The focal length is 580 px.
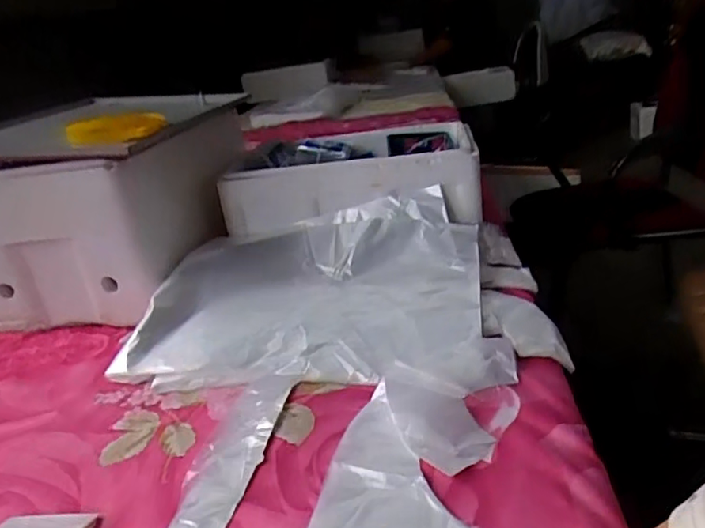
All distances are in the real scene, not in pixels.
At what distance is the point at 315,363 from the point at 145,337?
0.214 metres

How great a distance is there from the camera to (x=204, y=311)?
712mm

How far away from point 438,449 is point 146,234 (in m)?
0.492

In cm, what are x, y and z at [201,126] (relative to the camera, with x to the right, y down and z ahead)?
(-21.9, -20.0, 84.4)

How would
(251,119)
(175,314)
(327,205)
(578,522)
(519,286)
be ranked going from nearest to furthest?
1. (578,522)
2. (175,314)
3. (519,286)
4. (327,205)
5. (251,119)

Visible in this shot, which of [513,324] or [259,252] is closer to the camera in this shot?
[513,324]

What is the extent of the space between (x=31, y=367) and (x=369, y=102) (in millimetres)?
2138

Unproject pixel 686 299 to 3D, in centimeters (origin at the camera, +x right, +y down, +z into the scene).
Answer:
(57.9, 6.2, 101.0)

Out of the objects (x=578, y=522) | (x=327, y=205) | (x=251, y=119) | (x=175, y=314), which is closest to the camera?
(x=578, y=522)

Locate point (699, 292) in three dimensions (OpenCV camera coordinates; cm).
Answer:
(60.4, 4.9, 101.4)

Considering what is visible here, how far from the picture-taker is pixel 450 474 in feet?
1.580

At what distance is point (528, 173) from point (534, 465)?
6.266 feet

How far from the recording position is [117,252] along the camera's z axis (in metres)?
0.754

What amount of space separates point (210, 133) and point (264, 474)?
542mm

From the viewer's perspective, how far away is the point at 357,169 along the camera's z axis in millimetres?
832

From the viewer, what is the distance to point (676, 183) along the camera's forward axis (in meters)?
1.665

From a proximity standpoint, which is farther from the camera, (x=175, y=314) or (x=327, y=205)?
(x=327, y=205)

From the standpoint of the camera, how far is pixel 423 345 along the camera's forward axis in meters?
0.638

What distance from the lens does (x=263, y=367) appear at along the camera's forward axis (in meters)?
0.642

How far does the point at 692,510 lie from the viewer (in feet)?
0.731

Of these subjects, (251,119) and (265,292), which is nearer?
(265,292)

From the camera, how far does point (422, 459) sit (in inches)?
19.64

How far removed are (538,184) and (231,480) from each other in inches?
86.56
